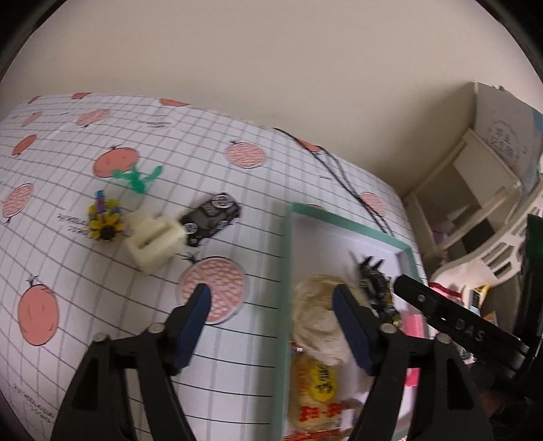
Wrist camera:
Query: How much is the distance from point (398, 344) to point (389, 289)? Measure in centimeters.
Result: A string stretched from point (398, 344) to point (389, 289) would measure 19 cm.
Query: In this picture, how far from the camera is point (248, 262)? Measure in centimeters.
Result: From the viewpoint of this photo, point (248, 262) is 21 cm away.
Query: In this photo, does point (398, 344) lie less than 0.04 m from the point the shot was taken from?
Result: Nope
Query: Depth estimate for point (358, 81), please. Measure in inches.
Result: Point (358, 81) has a depth from the camera of 12 in.
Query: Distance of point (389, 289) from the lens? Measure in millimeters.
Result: In camera coordinates, point (389, 289) has a depth of 217 mm.
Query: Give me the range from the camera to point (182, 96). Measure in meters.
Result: Seen from the camera, point (182, 96) lies at a depth of 0.36 m.
